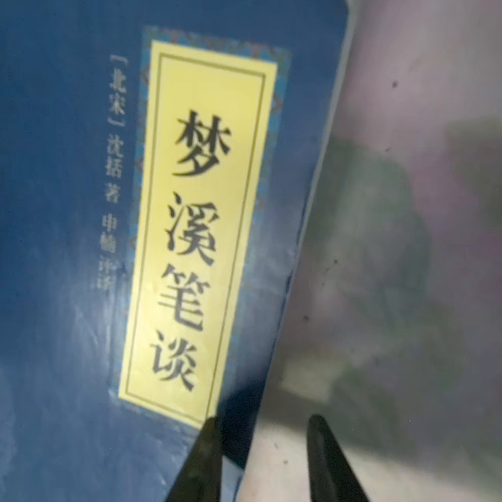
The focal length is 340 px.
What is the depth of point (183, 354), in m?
0.097
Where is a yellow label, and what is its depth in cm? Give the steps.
Pixel: (209, 100)
Edges: (156, 411), (215, 52)
Size in pixels = sqrt((215 - 156)^2 + (411 - 52)^2) = 364 px
Actual size: about 9.4 cm
Depth = focal length * actual size / size in pixels = 340 * 9.4 / 364 = 8.8 cm
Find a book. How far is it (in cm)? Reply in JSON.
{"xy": [107, 95], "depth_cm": 8.8}
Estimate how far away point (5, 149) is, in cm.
9.8
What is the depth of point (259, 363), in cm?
9.3
